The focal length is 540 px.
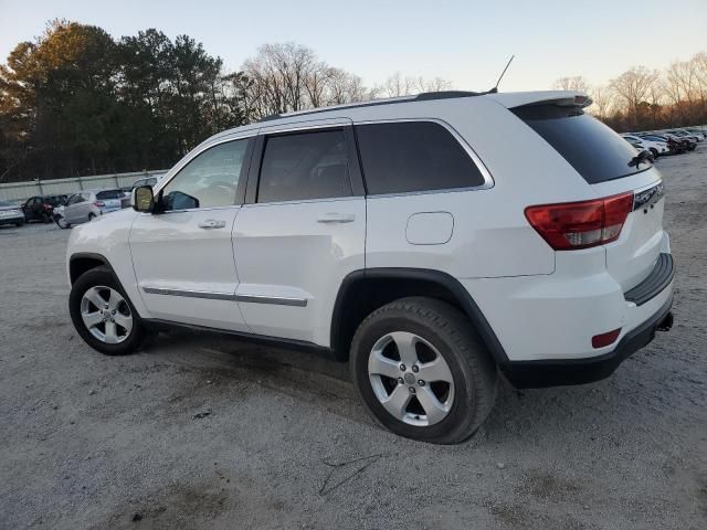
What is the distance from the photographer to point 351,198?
3.15m

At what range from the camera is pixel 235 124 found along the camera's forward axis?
186 ft

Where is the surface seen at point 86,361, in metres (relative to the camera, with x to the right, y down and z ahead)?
(-2.36, 0.85, 4.81)

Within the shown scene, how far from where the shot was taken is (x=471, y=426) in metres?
2.88

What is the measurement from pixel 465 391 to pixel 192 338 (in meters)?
3.23

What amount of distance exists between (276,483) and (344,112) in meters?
2.17

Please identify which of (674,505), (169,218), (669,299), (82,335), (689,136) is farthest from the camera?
(689,136)

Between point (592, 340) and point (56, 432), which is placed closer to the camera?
point (592, 340)

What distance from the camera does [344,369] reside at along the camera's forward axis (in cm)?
422

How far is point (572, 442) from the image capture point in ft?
9.87

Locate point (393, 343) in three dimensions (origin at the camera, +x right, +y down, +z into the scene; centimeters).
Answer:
(23, 45, 312)

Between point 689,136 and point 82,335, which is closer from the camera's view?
point 82,335

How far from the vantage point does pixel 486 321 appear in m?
2.71

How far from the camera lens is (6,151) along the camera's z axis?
4409 cm

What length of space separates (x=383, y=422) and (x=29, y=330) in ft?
15.3

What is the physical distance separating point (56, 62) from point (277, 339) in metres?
52.7

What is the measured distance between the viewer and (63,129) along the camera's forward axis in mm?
44906

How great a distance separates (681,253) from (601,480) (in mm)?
5340

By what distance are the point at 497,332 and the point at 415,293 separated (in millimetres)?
570

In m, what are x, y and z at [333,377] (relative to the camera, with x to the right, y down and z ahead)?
(-0.15, 0.84, 4.09)

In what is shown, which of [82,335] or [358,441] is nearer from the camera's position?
[358,441]

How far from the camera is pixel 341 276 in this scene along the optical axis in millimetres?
3125

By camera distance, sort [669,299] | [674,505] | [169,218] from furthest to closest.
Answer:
[169,218] > [669,299] > [674,505]
